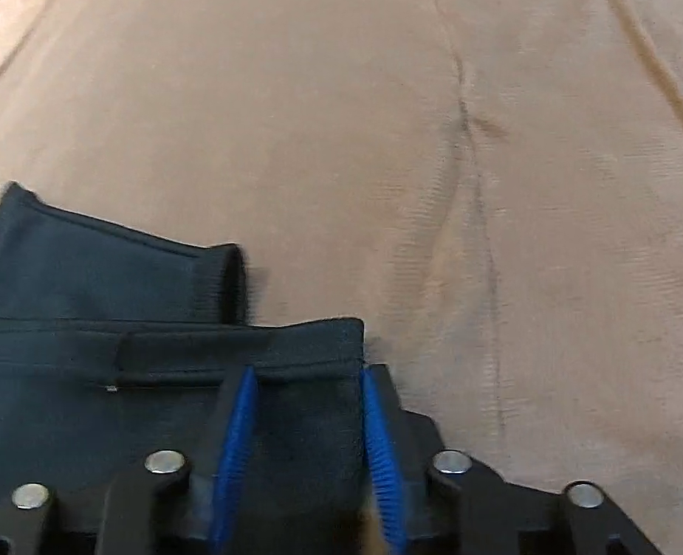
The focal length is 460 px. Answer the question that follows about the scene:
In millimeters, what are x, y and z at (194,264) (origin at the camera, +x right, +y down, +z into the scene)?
(-57, -5, 174)

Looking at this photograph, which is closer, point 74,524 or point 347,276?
point 74,524

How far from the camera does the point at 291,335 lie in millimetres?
148

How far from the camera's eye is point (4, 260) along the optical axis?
194 mm

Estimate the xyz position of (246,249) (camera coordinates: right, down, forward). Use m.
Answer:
(-0.038, -0.011, 0.186)

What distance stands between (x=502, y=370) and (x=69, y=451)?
15.6 centimetres

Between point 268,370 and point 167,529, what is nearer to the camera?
point 167,529

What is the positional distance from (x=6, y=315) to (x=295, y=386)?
14.7cm

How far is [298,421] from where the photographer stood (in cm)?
13.8

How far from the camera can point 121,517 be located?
0.062m

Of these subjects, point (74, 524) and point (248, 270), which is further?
point (248, 270)

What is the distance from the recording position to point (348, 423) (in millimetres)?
135

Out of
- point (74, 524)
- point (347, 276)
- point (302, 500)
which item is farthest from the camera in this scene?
point (347, 276)

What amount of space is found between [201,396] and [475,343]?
9.4cm

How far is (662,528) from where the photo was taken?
108 mm

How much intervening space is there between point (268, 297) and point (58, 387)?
0.301ft

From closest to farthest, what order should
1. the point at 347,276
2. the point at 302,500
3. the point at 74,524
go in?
the point at 74,524 → the point at 302,500 → the point at 347,276

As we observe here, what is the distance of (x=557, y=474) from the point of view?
0.414 ft

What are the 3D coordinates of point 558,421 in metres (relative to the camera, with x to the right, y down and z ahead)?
(0.071, 0.047, 0.135)

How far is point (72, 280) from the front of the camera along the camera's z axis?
0.182 m

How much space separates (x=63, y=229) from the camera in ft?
0.643

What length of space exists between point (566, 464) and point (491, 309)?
2.39 inches

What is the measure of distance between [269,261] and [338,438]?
0.078m
